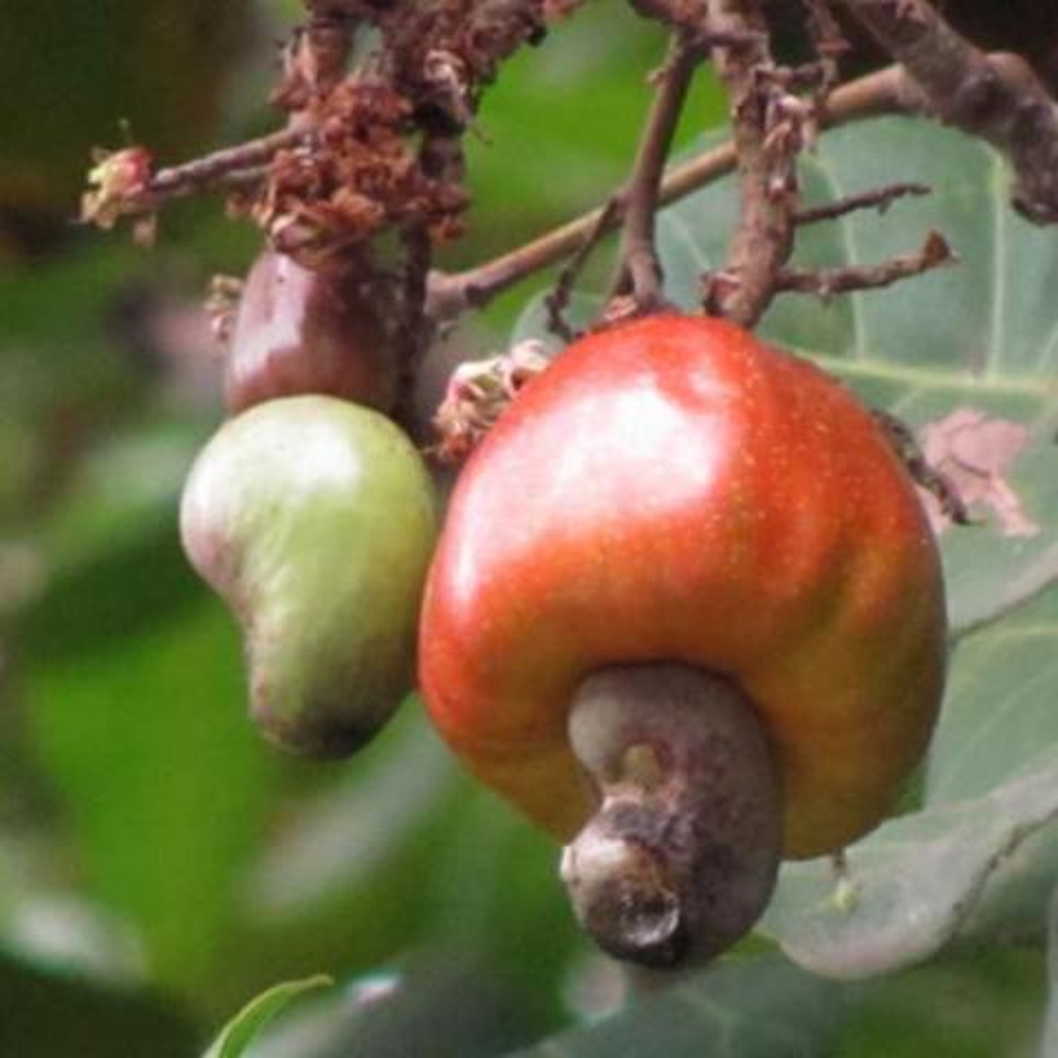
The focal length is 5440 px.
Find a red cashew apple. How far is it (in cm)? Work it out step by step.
Location: (684, 624)
Opposite edges: (679, 316), (693, 951)
Apparent size = √((693 − 679)² + (951 − 316)²) = 635 px
True size ≈ 6.3 cm
Distance = focal length × true size / apparent size = 5440 × 6.3 / 635 = 54.0 cm
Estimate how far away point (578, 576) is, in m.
0.534
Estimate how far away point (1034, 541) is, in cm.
67.6
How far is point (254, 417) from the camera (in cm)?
58.9
